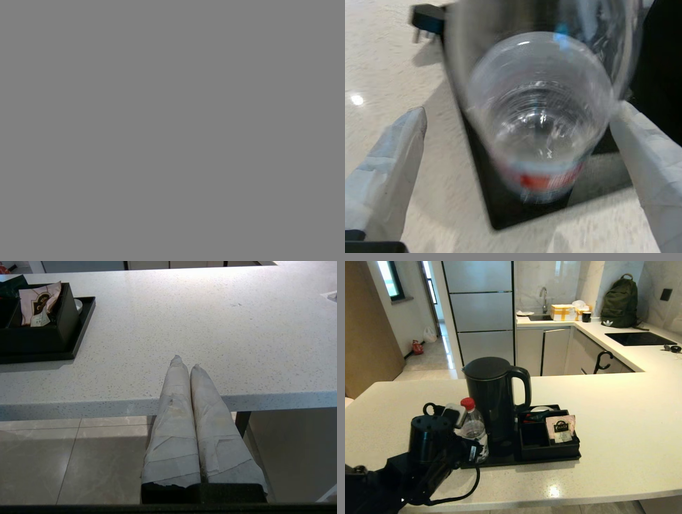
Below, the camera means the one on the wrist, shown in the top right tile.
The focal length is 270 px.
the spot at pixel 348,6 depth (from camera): 33.9 centimeters
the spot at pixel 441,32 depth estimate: 26.9 centimeters
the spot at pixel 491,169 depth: 22.3 centimeters
